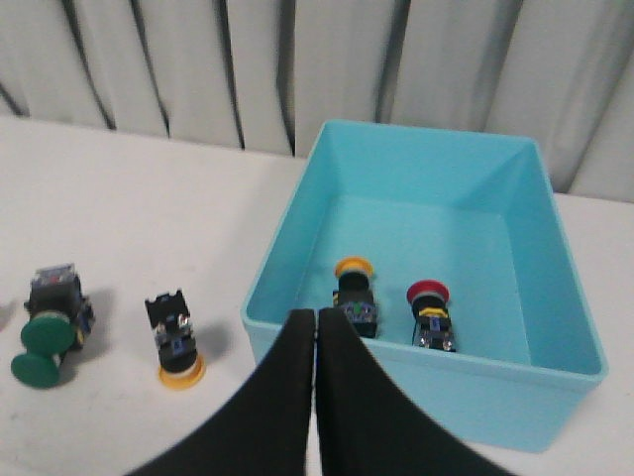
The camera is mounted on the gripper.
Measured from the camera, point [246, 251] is 54.3 centimeters away.
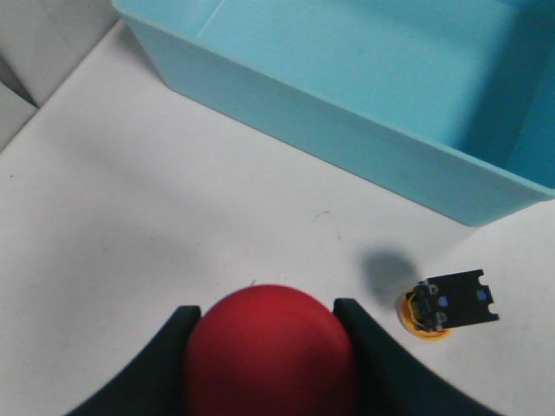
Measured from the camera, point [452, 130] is 36.2 centimeters away.
